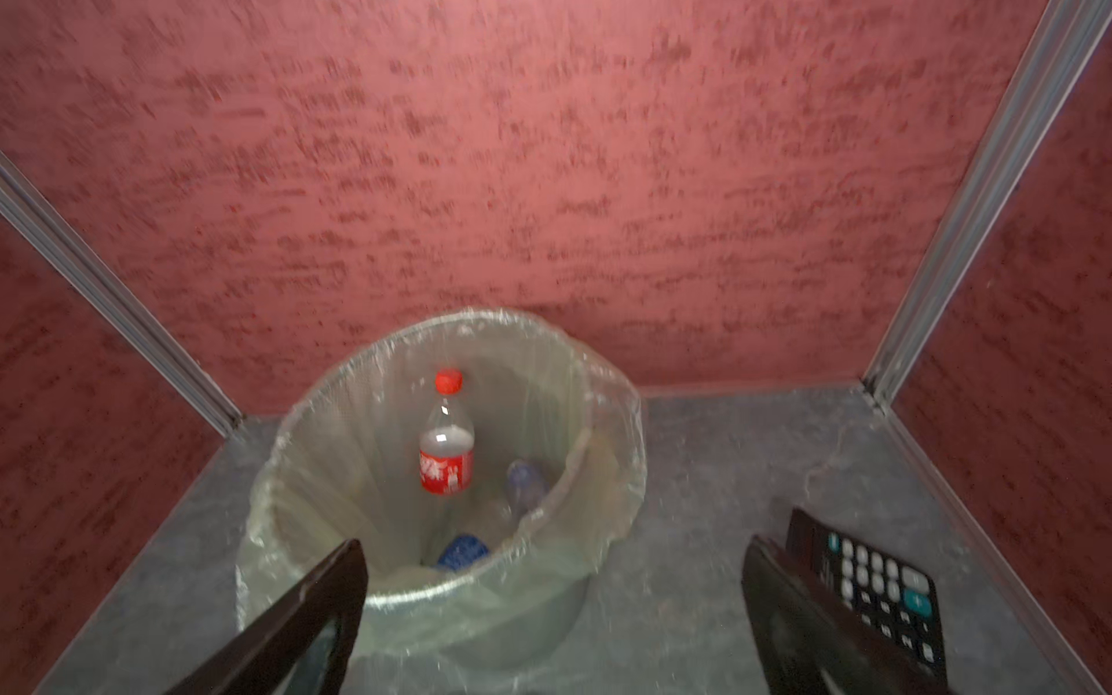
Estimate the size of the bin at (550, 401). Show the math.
Real size: about 29.5 cm
Opposite edges: (273, 447), (630, 525)
Size in the image = sqrt((630 - 273)^2 + (525 - 447)^2) = 365 px
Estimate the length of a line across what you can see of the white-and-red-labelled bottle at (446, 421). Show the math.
Real size: about 13.6 cm
Opposite edges: (446, 369), (446, 494)
Size in the image = 494 - 369 = 125 px
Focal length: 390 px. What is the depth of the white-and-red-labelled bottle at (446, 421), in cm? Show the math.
Distance = focal length * real size / size in the image = 390 * 13.6 / 125 = 42.4 cm
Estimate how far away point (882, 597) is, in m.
0.405
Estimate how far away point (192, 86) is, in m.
0.431
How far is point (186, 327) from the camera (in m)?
0.663
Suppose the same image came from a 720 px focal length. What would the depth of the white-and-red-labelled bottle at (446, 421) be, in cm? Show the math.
Distance = focal length * real size / size in the image = 720 * 13.6 / 125 = 78.3 cm
